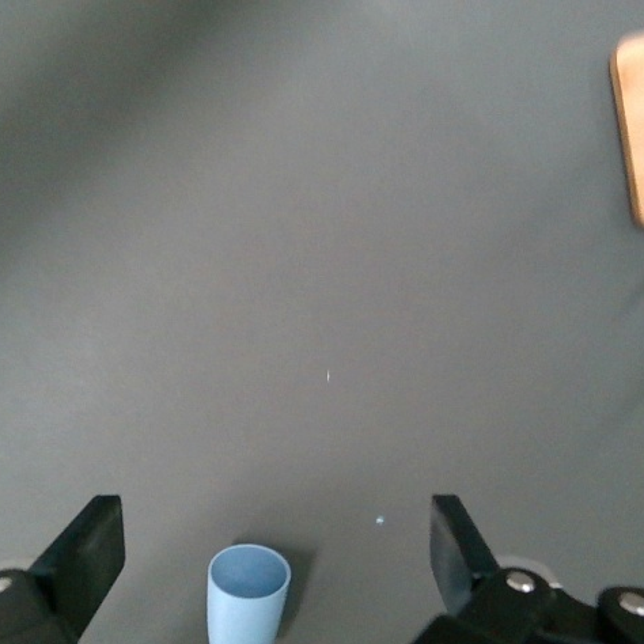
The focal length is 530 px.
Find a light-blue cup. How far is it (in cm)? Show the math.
Pixel: (247, 576)
Opposite edges: (208, 597), (284, 597)
Span in pixels = 284 - 208 = 76 px
True span ~ 7.0 cm
Depth = focal length * true span / span in pixels = 530 * 7.0 / 76 = 48.8 cm
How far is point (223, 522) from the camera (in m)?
0.546
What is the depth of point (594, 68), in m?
0.464
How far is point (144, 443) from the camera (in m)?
0.536
